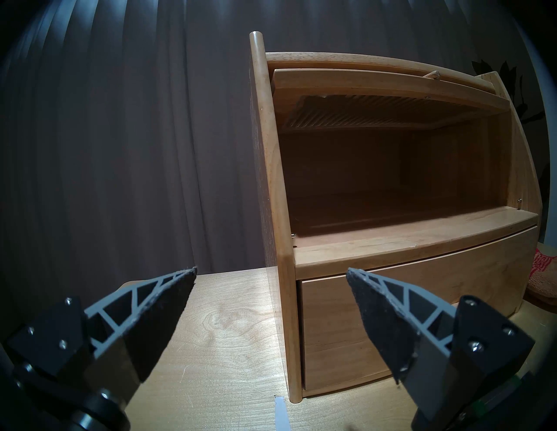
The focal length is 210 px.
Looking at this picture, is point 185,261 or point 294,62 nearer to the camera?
point 294,62

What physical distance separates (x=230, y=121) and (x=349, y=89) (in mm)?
886

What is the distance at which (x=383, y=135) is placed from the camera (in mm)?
516

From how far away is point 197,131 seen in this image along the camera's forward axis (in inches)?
37.88

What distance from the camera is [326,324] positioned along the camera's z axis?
173 millimetres

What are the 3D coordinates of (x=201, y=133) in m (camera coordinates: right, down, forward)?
(-0.349, -0.380, 0.967)

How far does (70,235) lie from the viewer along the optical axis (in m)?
0.963

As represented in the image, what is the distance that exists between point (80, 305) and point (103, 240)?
4.137ft

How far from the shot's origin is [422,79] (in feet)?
0.673

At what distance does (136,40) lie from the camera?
84.2 centimetres

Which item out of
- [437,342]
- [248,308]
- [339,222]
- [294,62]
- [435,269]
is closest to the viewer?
[437,342]

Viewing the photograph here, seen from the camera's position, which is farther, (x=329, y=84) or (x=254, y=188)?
(x=254, y=188)

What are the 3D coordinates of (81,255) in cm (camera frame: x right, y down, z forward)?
(-105.8, 22.4, 98.8)

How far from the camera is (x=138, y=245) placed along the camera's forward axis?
101.1 cm

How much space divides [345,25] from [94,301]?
207.3 cm

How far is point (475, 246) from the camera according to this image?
18.9 centimetres

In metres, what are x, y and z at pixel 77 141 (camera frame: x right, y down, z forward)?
(-1.005, -0.368, 0.891)

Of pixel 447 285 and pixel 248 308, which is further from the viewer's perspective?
pixel 248 308

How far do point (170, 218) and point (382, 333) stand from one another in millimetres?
1086

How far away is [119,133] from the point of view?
0.913m

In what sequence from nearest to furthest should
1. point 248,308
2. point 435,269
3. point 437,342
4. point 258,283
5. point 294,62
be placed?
point 437,342 < point 435,269 < point 294,62 < point 248,308 < point 258,283

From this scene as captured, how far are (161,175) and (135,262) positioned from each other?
0.480 m

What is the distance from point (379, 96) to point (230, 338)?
1.249ft
